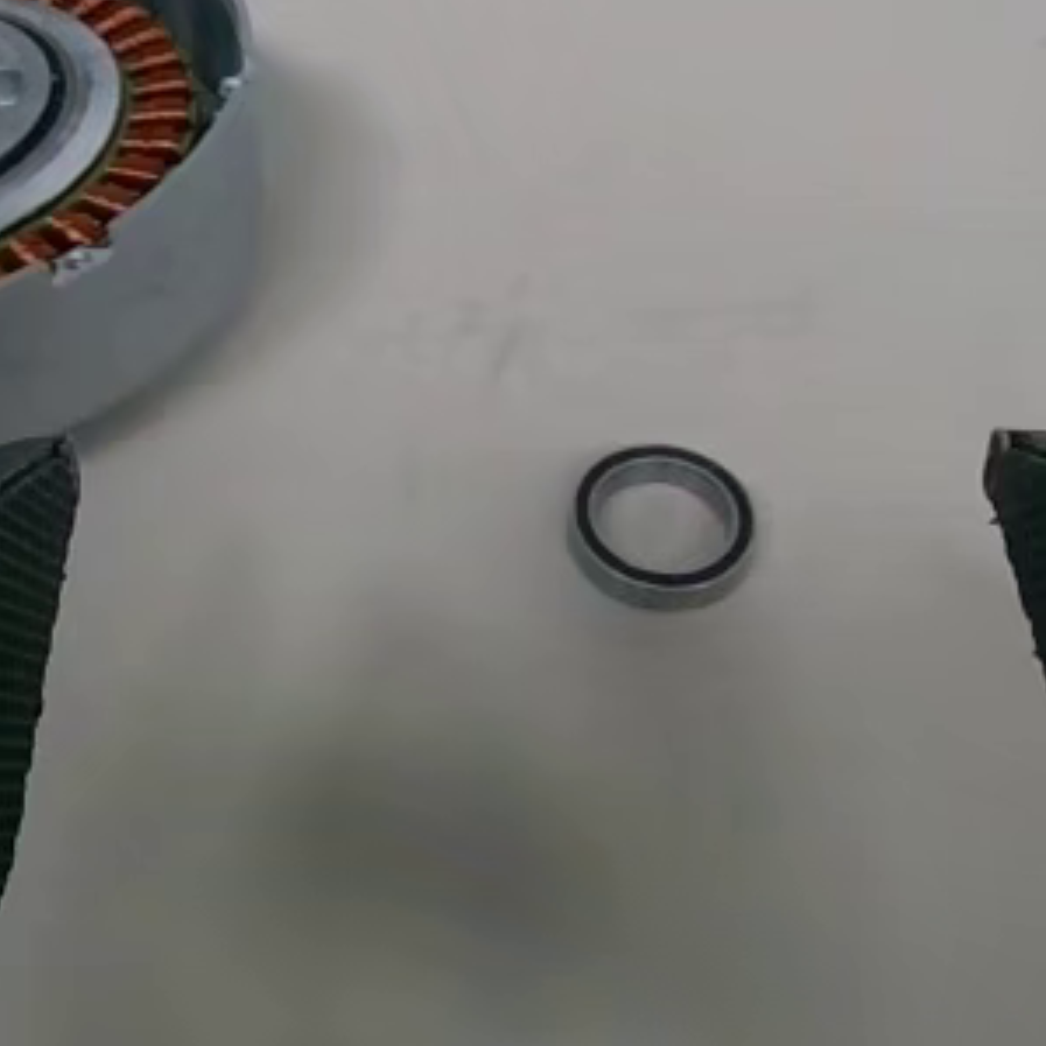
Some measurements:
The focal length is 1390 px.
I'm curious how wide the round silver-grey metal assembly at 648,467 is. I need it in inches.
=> Approximately 0.8 in.
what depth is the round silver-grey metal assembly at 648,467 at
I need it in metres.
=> 0.154 m from the camera.
